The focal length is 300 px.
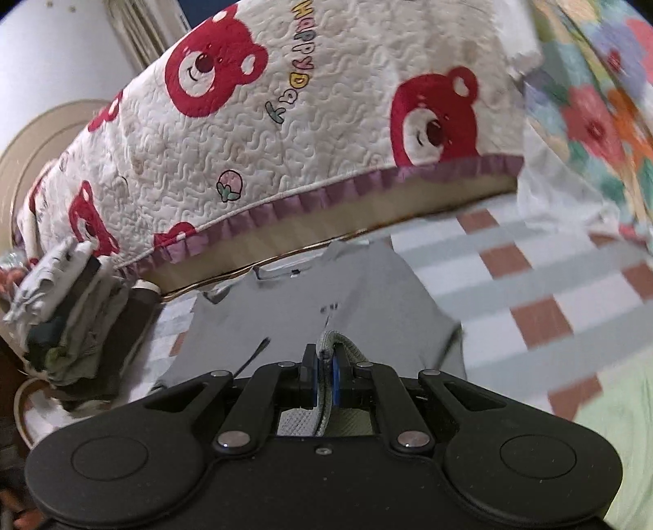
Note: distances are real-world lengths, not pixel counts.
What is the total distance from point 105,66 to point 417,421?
2.920 meters

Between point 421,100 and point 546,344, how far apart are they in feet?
1.353

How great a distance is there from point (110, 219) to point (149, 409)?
0.801 meters

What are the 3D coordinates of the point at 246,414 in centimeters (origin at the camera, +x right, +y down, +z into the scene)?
(-1.8, 3.1, 6.6)

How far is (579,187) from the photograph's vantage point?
38.5 cm

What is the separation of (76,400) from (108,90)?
7.736 ft

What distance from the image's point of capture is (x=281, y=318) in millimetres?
501

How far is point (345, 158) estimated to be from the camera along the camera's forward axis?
1.760ft

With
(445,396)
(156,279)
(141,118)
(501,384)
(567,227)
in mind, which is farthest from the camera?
(156,279)

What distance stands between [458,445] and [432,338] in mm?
312

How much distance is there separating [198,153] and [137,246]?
12.02 inches

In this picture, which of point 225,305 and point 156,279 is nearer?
point 225,305

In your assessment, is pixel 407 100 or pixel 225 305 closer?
pixel 407 100

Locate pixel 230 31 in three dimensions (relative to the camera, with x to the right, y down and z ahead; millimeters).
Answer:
(-175, -479, 415)

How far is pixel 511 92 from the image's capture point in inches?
15.72

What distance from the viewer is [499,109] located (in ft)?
1.411

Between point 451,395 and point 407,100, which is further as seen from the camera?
point 407,100

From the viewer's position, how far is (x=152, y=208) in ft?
2.027

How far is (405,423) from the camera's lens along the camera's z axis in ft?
0.205

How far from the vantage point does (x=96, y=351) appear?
0.486 metres

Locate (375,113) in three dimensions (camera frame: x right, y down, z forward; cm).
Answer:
(9.3, -30.0, 47.6)

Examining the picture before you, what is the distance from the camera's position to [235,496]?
42mm

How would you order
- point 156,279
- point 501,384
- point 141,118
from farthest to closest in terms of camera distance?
1. point 156,279
2. point 141,118
3. point 501,384
